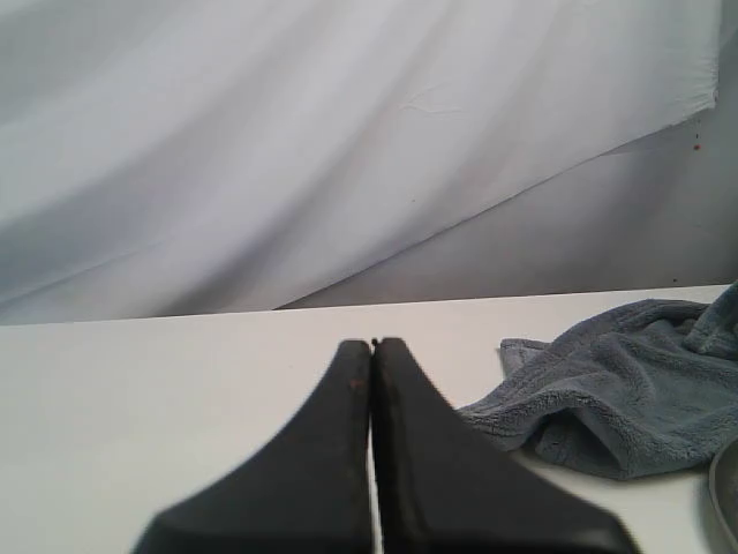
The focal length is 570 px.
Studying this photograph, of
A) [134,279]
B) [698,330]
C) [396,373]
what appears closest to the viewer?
[396,373]

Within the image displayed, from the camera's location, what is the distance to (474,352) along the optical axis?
1.581 ft

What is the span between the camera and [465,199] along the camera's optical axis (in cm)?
72.3

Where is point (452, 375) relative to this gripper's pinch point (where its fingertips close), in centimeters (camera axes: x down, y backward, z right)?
(6.7, -33.3, 6.7)

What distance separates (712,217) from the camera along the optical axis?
767 millimetres

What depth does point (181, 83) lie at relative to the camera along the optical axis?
1.978 ft

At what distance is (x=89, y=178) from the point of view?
626 mm

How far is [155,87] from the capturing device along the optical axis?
0.60 meters

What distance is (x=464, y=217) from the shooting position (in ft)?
2.42

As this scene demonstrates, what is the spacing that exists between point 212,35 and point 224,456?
42.1 centimetres

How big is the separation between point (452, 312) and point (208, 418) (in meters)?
0.24

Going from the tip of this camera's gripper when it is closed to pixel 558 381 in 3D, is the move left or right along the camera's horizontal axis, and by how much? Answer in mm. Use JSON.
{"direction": "right", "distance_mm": 126}

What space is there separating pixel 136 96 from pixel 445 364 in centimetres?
42.0

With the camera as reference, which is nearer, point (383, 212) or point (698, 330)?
point (698, 330)

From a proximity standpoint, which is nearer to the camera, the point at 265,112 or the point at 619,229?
the point at 265,112

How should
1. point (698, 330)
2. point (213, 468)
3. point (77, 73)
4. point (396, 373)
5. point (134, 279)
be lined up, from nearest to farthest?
point (396, 373)
point (213, 468)
point (698, 330)
point (77, 73)
point (134, 279)

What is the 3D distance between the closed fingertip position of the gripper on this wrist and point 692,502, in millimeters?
281

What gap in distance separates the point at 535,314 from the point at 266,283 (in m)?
0.35

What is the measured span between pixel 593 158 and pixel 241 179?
1.432ft

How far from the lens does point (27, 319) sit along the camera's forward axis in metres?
0.68

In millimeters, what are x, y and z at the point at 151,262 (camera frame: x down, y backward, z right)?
(13, -684, -258)

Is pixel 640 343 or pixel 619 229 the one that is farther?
pixel 619 229

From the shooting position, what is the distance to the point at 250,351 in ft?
1.62

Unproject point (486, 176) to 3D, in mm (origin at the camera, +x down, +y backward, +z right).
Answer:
(-94, -711, 149)

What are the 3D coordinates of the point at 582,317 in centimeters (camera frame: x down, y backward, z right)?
(6.2, -53.1, 20.1)

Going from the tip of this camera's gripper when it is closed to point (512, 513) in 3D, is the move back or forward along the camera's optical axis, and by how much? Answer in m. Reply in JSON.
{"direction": "back", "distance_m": 0.062}

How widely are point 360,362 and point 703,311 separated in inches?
17.06
